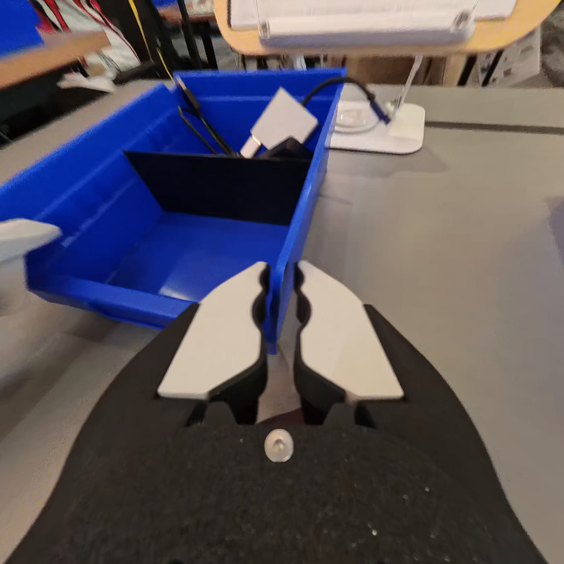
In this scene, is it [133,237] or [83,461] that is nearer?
[83,461]

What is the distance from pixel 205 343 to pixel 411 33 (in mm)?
332

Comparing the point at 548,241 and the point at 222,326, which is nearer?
the point at 222,326

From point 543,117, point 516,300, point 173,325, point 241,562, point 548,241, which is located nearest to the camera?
point 241,562

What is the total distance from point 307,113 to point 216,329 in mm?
247

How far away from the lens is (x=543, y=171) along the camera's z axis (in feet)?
0.936

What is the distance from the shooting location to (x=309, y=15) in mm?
254

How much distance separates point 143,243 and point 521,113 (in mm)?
584

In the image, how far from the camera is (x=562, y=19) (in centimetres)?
310.5

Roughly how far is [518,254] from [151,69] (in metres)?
1.402

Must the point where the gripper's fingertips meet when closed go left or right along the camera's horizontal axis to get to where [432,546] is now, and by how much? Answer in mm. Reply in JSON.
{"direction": "right", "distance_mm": 24}

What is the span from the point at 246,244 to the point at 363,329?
191 millimetres

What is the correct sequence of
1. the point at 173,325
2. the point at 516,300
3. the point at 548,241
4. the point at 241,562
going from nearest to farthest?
the point at 241,562
the point at 173,325
the point at 516,300
the point at 548,241

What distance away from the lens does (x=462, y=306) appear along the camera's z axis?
19.4 centimetres

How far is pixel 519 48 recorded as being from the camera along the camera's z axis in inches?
57.26

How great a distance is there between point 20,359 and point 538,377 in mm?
395

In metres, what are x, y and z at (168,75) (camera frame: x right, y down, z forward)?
(-0.567, -1.033, 1.185)

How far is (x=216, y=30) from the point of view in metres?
2.026

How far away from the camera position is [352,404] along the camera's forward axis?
62 millimetres

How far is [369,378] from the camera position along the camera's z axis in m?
0.067

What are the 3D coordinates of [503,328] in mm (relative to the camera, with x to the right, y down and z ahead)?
(169, 35, 181)

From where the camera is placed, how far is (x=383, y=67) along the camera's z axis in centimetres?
126.7

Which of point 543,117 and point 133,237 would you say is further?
point 543,117

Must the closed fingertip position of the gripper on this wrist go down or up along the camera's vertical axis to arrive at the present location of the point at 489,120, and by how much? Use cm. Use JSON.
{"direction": "up", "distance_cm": 23.9}

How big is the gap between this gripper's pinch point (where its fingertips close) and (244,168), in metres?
0.120

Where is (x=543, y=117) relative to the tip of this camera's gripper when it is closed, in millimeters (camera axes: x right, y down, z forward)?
(396, -239, 214)

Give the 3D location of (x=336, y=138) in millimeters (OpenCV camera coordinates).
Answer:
(84, -224, 368)
